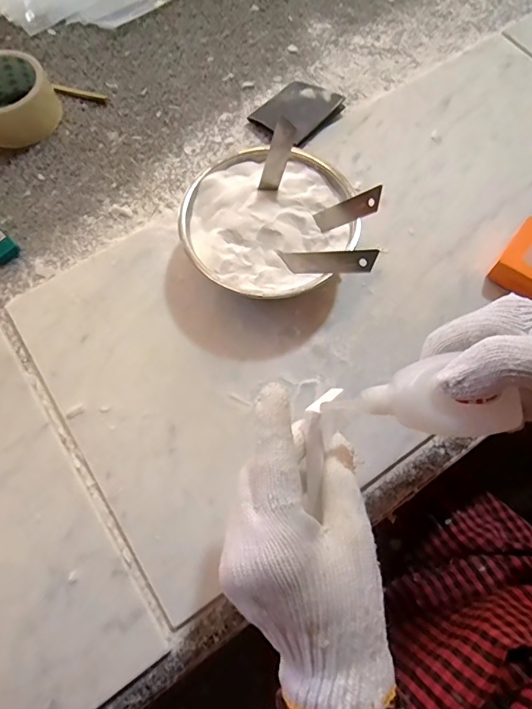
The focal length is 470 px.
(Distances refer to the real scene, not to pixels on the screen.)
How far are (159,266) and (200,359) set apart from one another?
100 mm

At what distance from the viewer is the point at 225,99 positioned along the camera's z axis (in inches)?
20.18

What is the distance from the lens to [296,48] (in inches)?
21.14

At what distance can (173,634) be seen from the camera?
334mm

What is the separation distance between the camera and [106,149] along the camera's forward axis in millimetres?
494

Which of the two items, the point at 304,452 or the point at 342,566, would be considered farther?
the point at 304,452

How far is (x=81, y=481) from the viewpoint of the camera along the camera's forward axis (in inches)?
14.54

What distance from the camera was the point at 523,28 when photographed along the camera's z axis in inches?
20.84

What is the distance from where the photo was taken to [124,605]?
0.34 m

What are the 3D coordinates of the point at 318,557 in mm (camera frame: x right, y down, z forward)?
(26, 99, 232)

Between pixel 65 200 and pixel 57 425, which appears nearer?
pixel 57 425

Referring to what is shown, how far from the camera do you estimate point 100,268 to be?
426 millimetres

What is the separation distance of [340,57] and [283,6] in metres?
0.12

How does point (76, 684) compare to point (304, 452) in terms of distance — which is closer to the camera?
point (304, 452)

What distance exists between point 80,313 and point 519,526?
47.3 cm

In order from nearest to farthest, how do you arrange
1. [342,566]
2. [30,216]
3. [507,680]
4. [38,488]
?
[342,566]
[507,680]
[38,488]
[30,216]

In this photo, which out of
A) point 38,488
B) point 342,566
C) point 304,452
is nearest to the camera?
point 342,566

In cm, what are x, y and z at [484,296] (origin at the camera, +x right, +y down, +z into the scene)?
(19.2, -5.1, 40.4)

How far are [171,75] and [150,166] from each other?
0.13 m

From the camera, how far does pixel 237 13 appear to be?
566 millimetres

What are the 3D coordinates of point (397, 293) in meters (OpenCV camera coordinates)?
(0.117, -0.055, 0.410)

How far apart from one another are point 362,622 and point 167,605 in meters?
0.16

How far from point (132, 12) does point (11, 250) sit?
0.36 m
